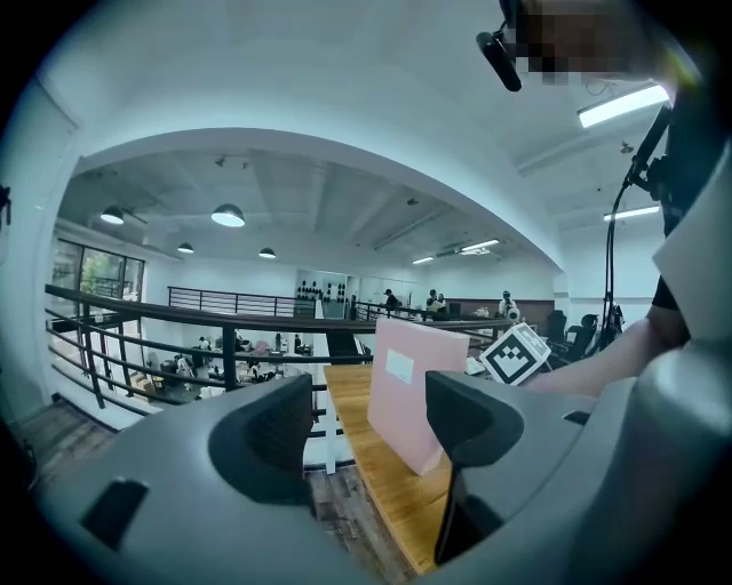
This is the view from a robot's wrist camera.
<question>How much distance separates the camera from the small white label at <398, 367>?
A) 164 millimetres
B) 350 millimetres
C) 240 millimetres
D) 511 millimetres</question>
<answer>B)</answer>
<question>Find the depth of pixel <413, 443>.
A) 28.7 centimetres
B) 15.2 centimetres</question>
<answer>A)</answer>
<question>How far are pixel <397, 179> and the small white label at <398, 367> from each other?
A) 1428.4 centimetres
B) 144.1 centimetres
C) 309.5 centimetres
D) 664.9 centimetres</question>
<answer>B)</answer>
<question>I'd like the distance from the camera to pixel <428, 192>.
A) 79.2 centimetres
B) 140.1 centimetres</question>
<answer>B)</answer>
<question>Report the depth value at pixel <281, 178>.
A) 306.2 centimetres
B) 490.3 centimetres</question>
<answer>A)</answer>
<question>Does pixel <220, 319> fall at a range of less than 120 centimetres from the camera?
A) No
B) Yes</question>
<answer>B)</answer>
